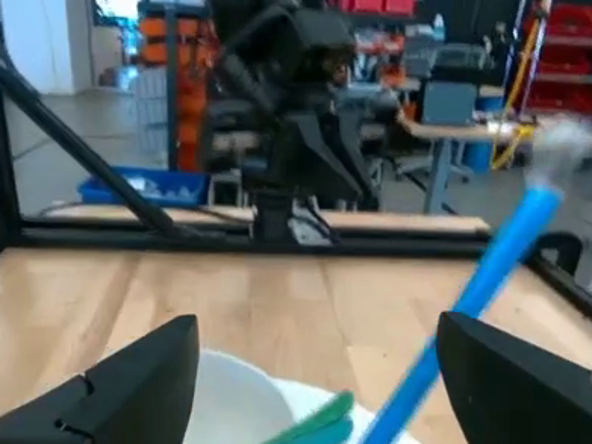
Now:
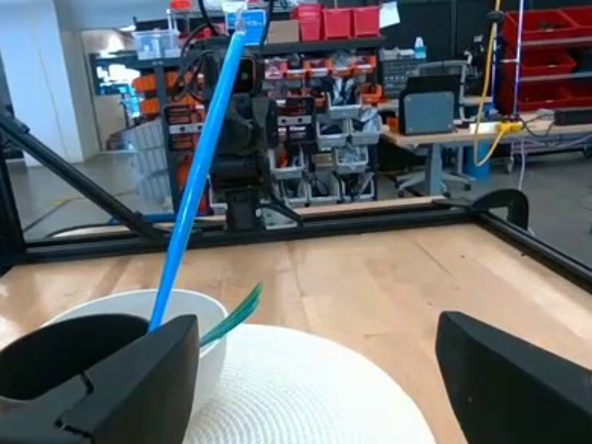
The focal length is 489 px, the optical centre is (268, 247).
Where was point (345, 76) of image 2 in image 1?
[369, 53]
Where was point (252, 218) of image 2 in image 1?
[283, 229]
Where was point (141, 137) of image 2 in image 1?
[142, 85]
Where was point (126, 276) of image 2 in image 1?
[138, 282]
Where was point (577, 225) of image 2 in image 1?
hidden
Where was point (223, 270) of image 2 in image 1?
[249, 290]
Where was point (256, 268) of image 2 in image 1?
[287, 293]
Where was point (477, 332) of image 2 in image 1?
on the gripper
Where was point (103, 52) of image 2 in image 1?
out of view
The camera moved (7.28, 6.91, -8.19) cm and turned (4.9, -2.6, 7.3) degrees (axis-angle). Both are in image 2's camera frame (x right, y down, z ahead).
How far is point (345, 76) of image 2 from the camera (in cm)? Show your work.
Match in image 1: (369, 53)
Lens distortion: small
Corrected for the turn = (369, 53) rotated by (-4.9, 2.6, -7.3) degrees = (366, 86)
Disparity in x = 366 - 345 = 21 px
Pixels from centre = 366 - 268 = 98 px
Depth = (focal length × move right - pixels from centre × move ahead) / disparity = (489 × 7.28 - 98 × (-8.19)) / 21 = (3559.92 - (-802.62)) / 21 = 4362.54 / 21 = 207.7 cm
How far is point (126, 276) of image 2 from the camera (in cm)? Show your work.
Match in image 1: (138, 282)
Lens distortion: small
Corrected for the turn = (138, 282) rotated by (-4.9, 2.6, -7.3) degrees = (168, 339)
Disparity in y = 339 - 276 = 63 px
Pixels from centre = 339 - 247 = 92 px
Depth = (focal length × move down - pixels from centre × move ahead) / disparity = (489 × 6.91 - 92 × (-8.19)) / 63 = (3378.99 - (-753.48)) / 63 = 4132.47 / 63 = 65.6 cm
